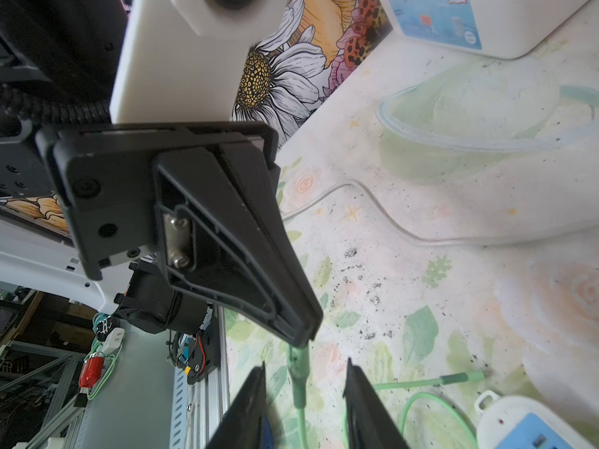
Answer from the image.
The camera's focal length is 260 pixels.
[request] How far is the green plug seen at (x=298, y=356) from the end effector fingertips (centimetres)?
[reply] 1.0 centimetres
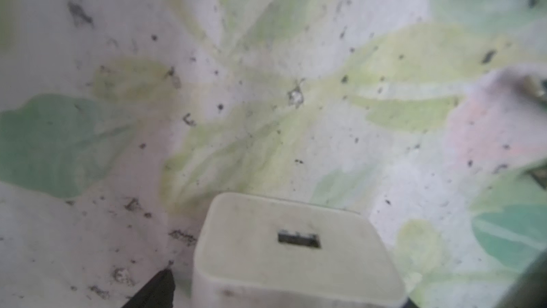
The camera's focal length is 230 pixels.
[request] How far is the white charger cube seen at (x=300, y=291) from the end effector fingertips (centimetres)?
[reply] 4.8 centimetres
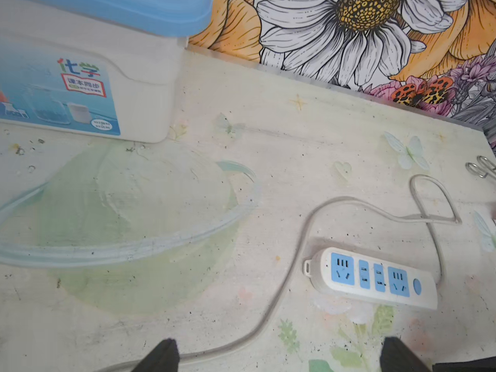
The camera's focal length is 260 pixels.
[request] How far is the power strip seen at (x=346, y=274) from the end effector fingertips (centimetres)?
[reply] 24.4 centimetres
